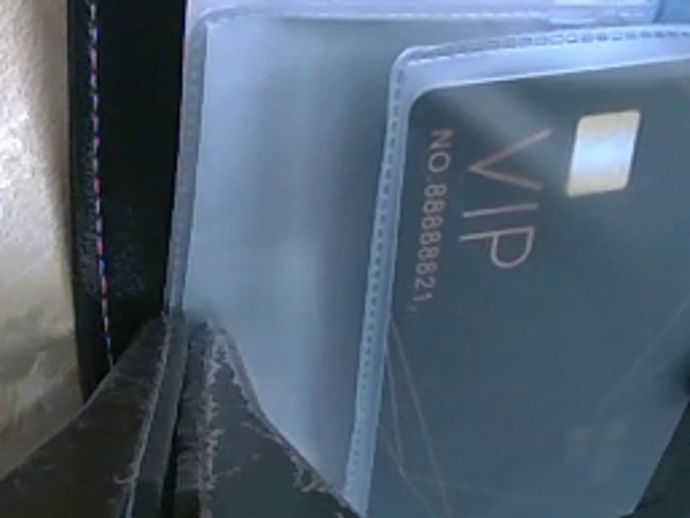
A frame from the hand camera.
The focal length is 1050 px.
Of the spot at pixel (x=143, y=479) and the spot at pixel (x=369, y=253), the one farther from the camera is the spot at pixel (x=369, y=253).
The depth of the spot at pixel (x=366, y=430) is 5.8 inches.
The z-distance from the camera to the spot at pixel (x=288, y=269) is 5.5 inches.
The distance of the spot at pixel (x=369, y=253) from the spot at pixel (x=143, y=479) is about 2.1 inches.
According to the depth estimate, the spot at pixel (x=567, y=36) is 5.0 inches from the camera.
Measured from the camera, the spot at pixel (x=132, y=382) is 4.6 inches away.
